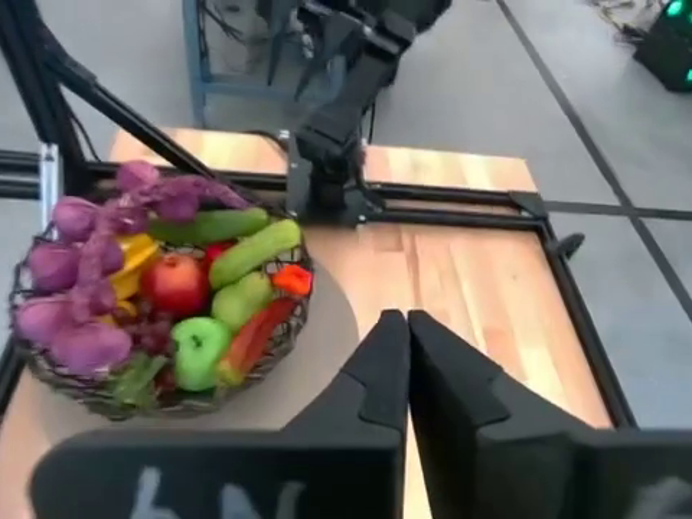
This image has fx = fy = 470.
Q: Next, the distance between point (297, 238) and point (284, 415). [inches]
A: 8.1 in.
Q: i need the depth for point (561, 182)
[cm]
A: 229.4 cm.
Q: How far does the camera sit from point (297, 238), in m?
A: 0.532 m.
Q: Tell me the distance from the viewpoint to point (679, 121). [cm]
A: 285.9 cm.
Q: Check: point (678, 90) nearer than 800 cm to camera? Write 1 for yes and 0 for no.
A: 1
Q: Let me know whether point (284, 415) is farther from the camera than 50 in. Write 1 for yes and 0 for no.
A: 0
